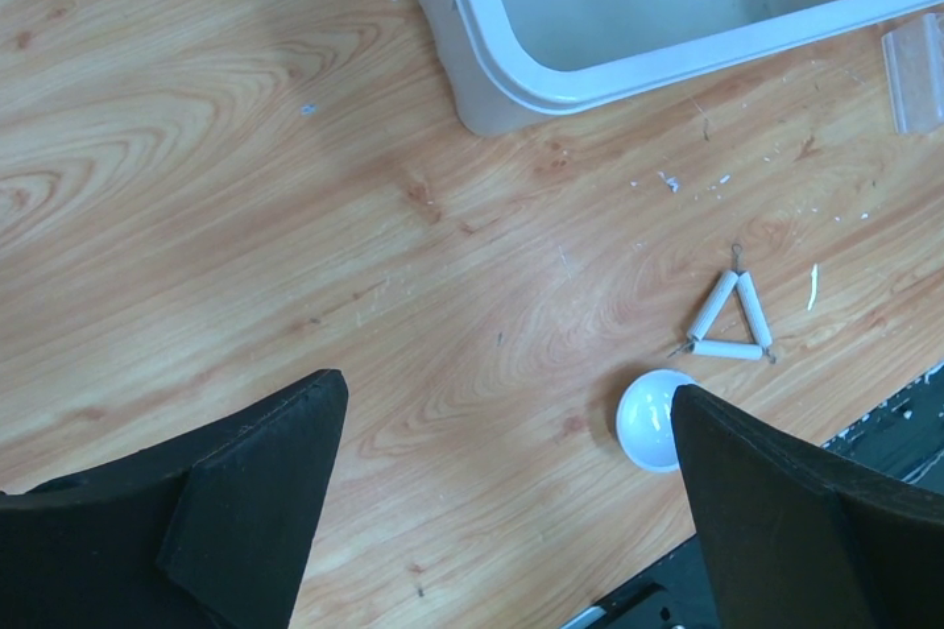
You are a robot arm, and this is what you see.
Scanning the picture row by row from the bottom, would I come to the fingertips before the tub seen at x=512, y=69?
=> yes
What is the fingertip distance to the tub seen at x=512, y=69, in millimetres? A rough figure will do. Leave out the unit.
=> 117
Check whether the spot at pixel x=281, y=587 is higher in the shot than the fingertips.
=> no
